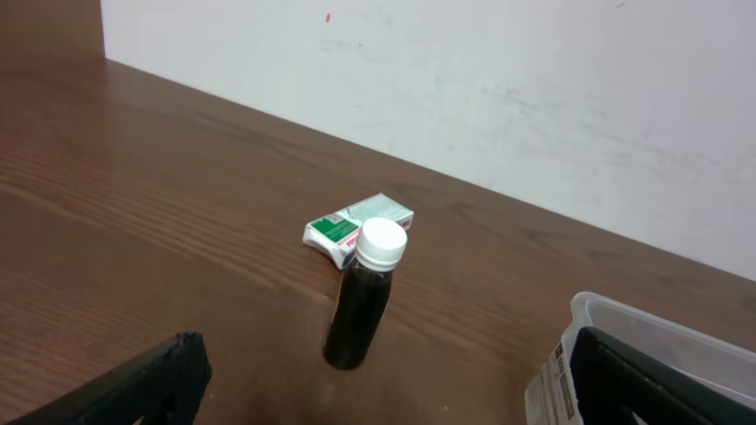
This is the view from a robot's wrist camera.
[request] Estimate how far from the lens the green-and-white carton at (x=332, y=231) is. A rough figure will do. Write numbers in words.
[reply] Thirty-six centimetres.
[request] Does the width of the dark bottle at (x=382, y=240) exceed 1 centimetre?
[reply] Yes.
[request] From where this photo was taken, how far away is the dark bottle at (x=382, y=240)? A rough figure will do. Write numbers in words.
[reply] Twenty-three centimetres.
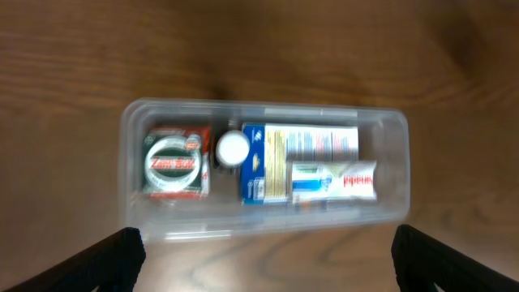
[request] Estimate how far from the lens the white cap at (x=233, y=146) is. A rough figure will do. Write numbers in words.
[reply] Twenty-seven centimetres.
[request] Does the width of the white cap at (x=233, y=146) exceed 1 centimetre?
[reply] Yes.
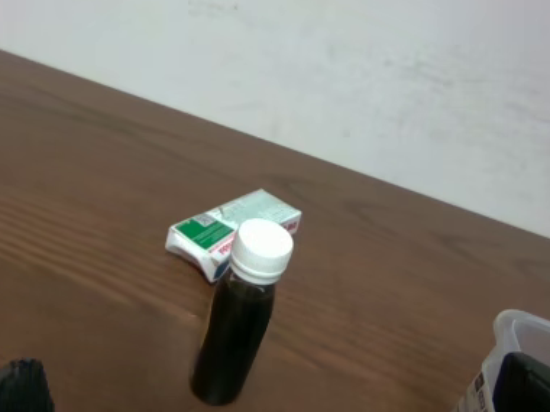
[request] Estimate how far from the lens the dark bottle at (x=262, y=246) is. A rough figure will do. Write numbers in words.
[reply] Twenty-three centimetres.
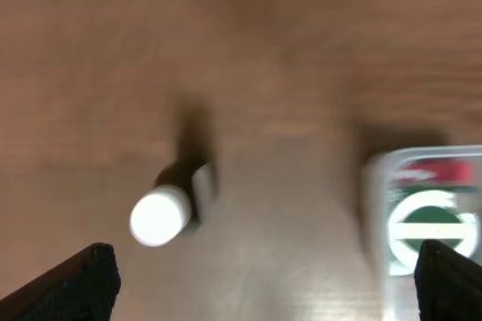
[request] Estimate how far from the lens the white cap at (x=160, y=213) is. A rough figure will do. Write numbers in words.
[reply] Twenty-two centimetres.
